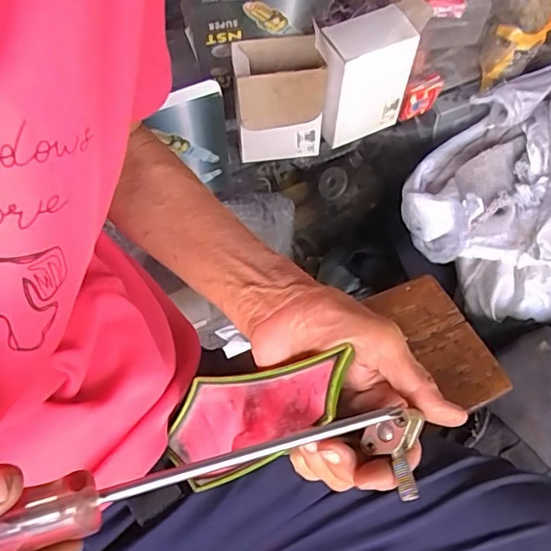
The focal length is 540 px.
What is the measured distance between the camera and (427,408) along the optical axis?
288 millimetres

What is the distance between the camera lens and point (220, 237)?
0.362 m

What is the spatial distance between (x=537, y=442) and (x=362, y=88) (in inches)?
18.56

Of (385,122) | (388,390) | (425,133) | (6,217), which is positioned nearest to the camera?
(6,217)

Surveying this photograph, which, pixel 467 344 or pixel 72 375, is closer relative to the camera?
pixel 72 375

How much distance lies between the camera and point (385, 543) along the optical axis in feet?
1.258

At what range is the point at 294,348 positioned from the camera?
1.054ft

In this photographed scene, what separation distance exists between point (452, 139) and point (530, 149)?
0.320ft

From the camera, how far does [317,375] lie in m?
0.500

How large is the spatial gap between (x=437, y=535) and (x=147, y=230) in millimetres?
296

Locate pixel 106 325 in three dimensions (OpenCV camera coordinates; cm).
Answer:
(-10.6, 3.2, 33.7)

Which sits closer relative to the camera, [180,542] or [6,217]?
[6,217]

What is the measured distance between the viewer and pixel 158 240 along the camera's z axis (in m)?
0.374

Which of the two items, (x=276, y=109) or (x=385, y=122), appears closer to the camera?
(x=276, y=109)

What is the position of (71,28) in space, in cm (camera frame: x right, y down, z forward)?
(-8.3, -10.1, 22.1)

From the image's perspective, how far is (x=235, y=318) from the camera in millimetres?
344

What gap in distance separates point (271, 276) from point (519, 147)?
50.8 cm

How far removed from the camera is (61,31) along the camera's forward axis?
21.7cm

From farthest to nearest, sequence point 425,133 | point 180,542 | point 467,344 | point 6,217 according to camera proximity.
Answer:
1. point 425,133
2. point 467,344
3. point 180,542
4. point 6,217

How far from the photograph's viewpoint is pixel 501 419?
2.177 feet

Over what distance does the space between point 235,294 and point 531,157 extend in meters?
0.520

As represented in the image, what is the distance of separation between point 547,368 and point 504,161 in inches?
10.42

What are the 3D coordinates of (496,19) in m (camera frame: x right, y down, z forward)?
(0.268, -0.311, 0.663)
